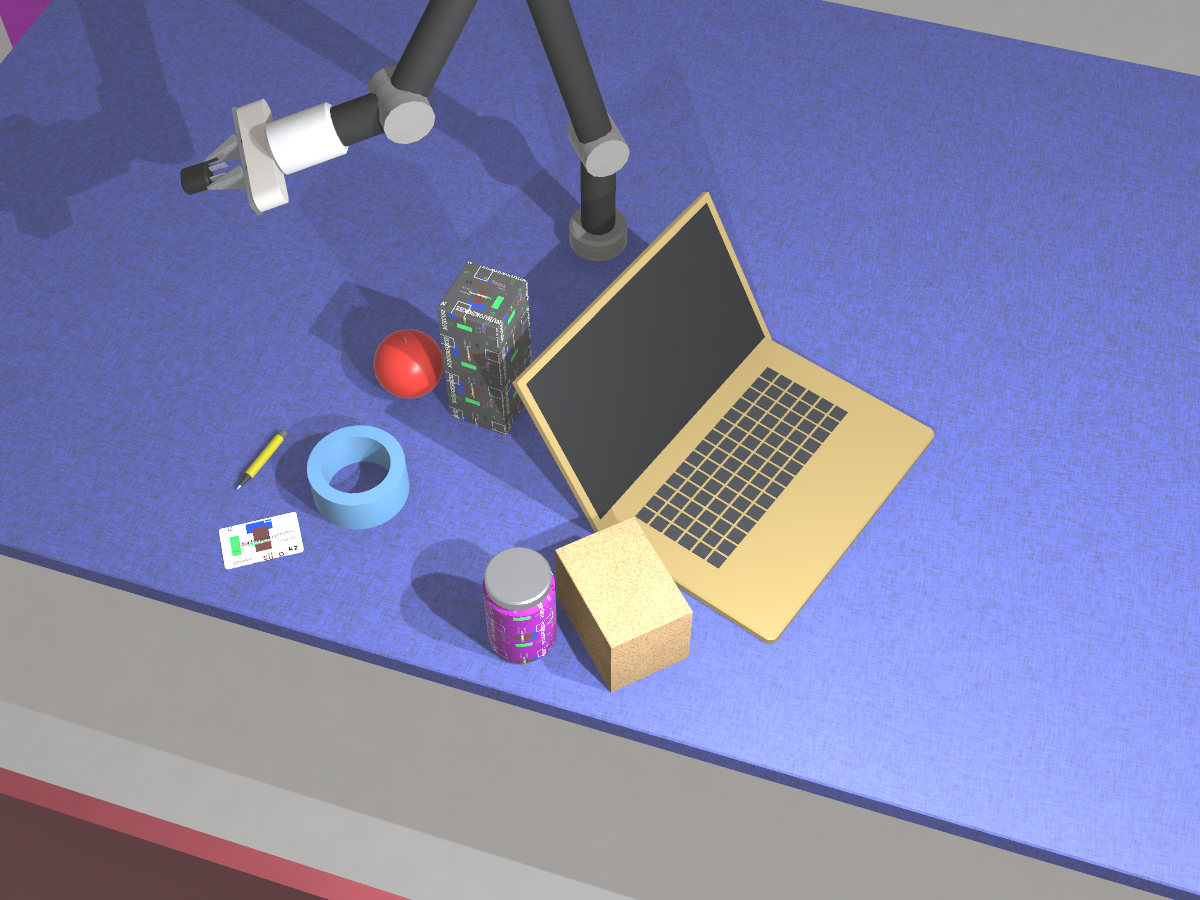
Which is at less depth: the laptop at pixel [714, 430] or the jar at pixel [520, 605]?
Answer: The jar
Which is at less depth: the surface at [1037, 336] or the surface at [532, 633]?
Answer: The surface at [532, 633]
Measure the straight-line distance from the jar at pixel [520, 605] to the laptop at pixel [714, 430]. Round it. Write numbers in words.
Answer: Thirty-seven centimetres
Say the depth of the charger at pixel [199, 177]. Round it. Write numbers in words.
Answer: One hundred sixty-two centimetres
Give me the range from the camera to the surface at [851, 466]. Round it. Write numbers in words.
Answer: One hundred seventy-four centimetres
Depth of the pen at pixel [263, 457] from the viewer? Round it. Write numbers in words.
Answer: One hundred seventy-five centimetres
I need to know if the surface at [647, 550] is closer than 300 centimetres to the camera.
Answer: Yes
